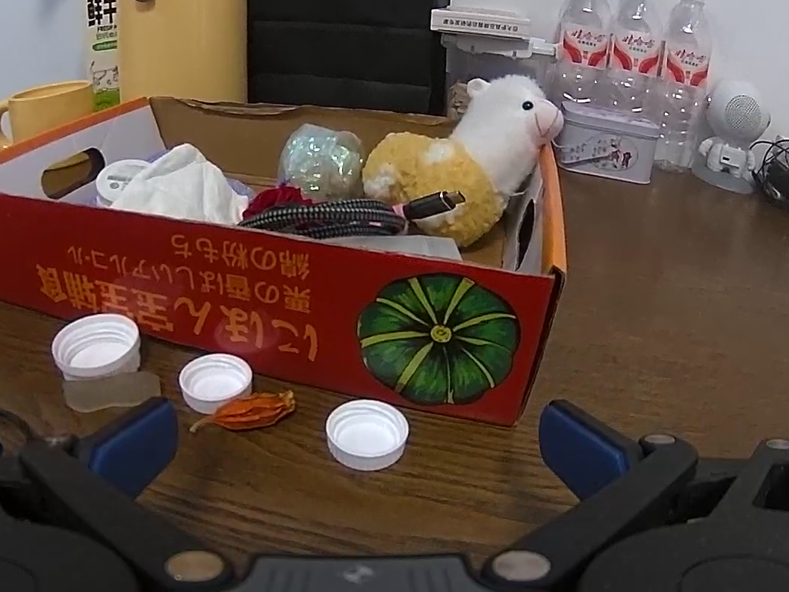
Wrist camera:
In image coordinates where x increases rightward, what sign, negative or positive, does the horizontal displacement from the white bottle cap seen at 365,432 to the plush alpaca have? Positive.
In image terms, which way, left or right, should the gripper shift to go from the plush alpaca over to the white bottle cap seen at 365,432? Left.
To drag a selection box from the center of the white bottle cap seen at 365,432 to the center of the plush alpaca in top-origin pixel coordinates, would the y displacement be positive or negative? Negative.
